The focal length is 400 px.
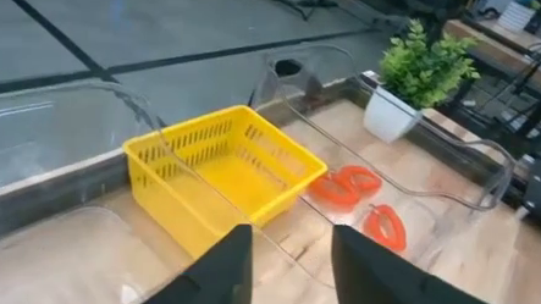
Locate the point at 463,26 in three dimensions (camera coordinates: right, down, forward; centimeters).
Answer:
(86.8, -56.5, 183.6)

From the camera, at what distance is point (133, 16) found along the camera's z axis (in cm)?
295.4

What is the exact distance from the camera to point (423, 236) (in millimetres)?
452

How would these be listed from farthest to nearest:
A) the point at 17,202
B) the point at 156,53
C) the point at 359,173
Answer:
the point at 156,53 → the point at 359,173 → the point at 17,202

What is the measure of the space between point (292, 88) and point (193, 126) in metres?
0.21

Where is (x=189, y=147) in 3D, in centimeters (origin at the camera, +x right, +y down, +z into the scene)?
(-7.8, -0.4, 38.0)

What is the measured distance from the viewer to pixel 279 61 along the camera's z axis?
476mm

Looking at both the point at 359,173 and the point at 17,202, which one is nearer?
the point at 17,202

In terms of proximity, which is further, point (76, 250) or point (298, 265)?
point (298, 265)

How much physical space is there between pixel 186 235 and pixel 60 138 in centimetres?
11.8

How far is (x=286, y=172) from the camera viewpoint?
0.41 m

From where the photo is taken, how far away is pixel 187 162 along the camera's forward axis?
388mm

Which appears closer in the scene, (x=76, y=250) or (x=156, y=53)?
(x=76, y=250)

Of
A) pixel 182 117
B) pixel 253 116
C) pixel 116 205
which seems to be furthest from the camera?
pixel 182 117

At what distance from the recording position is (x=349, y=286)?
0.09 m

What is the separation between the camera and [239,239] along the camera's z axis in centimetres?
9.3

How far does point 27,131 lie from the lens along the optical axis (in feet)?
0.87

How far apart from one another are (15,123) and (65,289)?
116 mm

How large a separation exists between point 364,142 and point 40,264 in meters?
0.45

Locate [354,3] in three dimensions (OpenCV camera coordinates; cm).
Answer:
(102.7, -182.1, 499.0)

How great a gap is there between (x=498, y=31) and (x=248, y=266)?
2231 millimetres

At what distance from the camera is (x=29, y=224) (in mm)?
288

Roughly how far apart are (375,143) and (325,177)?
0.17 meters
